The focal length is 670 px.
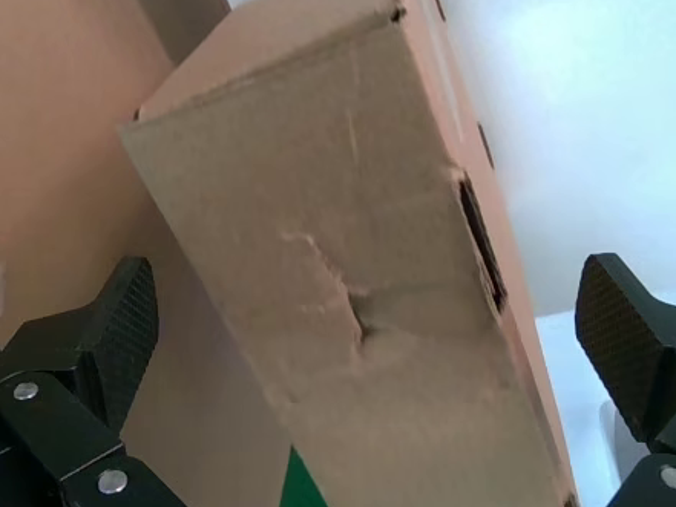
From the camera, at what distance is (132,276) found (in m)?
0.145

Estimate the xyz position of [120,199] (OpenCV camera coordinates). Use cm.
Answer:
(-9.6, -2.4, 28.8)

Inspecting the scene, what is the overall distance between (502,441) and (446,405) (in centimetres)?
1.6

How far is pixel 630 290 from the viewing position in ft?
0.456

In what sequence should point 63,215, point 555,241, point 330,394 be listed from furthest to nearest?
point 555,241, point 63,215, point 330,394

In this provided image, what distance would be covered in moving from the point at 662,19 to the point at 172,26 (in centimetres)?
26.0

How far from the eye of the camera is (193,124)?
0.110 meters

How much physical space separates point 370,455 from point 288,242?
2.16 inches

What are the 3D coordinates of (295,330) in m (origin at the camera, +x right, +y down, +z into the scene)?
(-0.008, 0.015, 0.129)

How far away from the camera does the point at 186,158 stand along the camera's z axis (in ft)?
0.370

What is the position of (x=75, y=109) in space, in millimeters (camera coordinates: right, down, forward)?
(-108, -59, 269)

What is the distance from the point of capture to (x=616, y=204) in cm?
37.3

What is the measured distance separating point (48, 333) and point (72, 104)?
17.2cm

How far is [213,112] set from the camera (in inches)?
4.26

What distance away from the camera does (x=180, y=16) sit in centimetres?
39.3

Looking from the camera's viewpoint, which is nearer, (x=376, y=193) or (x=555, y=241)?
(x=376, y=193)

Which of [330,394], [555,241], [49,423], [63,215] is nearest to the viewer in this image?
[49,423]

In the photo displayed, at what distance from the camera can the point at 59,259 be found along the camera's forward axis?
0.773ft

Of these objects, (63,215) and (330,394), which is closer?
(330,394)

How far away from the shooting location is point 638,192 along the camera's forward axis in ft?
1.208

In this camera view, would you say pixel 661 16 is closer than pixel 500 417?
No

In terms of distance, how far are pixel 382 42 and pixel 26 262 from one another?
6.45 inches

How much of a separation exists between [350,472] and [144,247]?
187 millimetres
